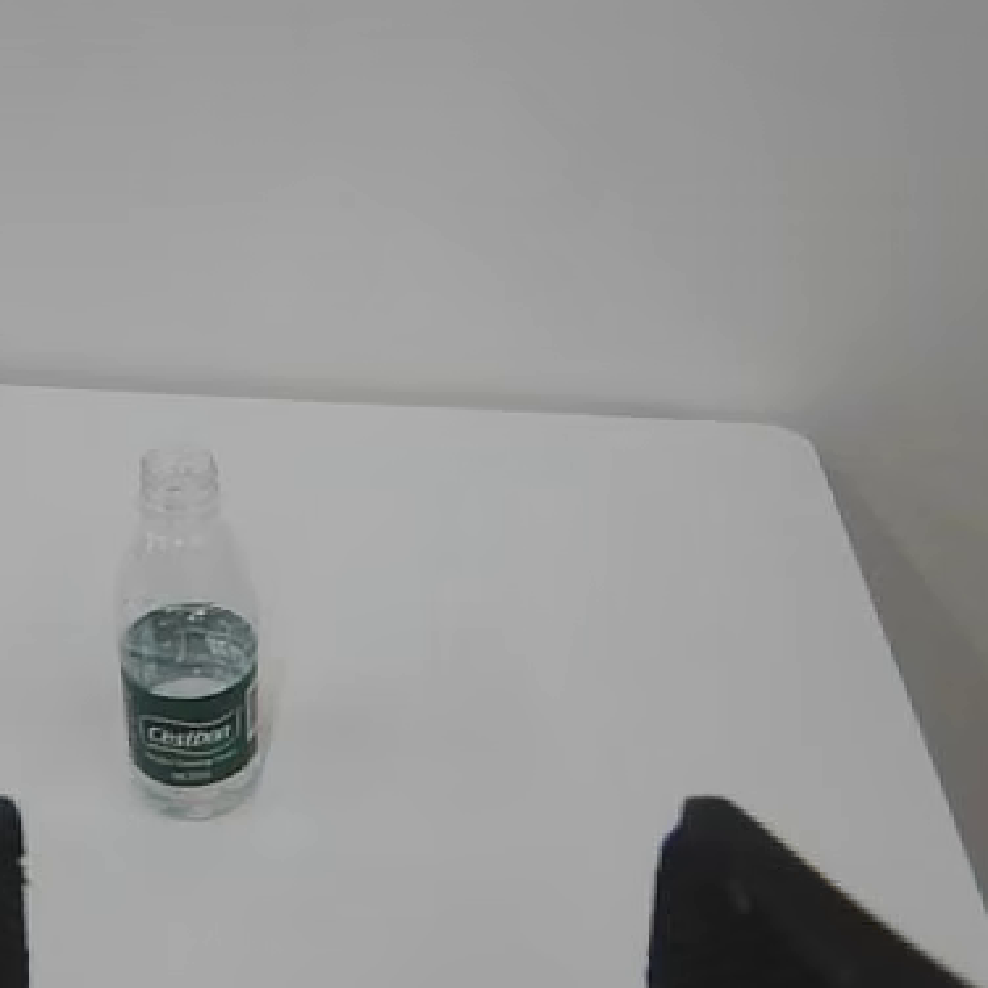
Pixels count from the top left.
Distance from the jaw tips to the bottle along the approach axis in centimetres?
about 35.9 centimetres
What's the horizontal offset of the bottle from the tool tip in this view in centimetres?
left by 5.0 centimetres
